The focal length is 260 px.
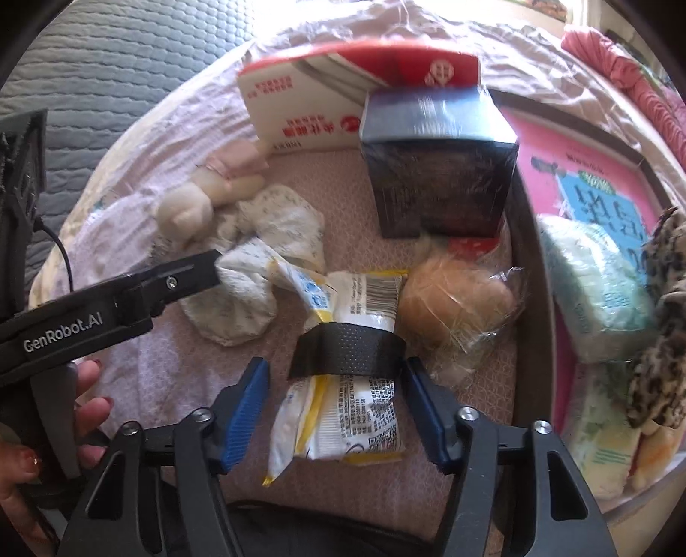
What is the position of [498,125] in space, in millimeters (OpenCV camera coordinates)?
(76, -80, 89)

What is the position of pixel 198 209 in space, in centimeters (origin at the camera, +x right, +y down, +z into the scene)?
(-8.4, -5.0, 13.8)

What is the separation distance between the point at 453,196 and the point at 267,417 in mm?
144

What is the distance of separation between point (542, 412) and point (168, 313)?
0.208m

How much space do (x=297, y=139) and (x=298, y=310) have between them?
14.3 cm

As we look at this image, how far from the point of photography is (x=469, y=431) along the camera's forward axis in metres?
0.065

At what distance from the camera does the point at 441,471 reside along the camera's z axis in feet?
0.202

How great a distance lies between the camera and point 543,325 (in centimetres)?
8.2

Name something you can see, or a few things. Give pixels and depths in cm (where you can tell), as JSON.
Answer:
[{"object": "dark box", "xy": [437, 189], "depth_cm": 11.6}, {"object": "pale green pack", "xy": [596, 279]}, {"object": "dark-rimmed tray", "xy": [525, 300], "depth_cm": 9.7}, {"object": "yellow-and-white snack packet", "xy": [347, 386], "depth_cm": 8.8}, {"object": "leopard-print scrunchie", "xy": [660, 326]}, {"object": "black band", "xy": [347, 351]}]

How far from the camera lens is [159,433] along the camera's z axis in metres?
0.063

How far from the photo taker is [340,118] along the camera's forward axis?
16.5cm

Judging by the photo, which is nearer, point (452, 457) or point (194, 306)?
point (452, 457)

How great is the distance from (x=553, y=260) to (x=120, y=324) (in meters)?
0.177

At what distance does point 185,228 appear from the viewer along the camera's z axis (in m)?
0.137

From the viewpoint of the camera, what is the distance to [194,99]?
0.305 m

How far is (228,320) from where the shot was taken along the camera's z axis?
131 mm

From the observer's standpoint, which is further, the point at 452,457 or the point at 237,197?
the point at 237,197

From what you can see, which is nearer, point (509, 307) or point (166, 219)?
point (509, 307)
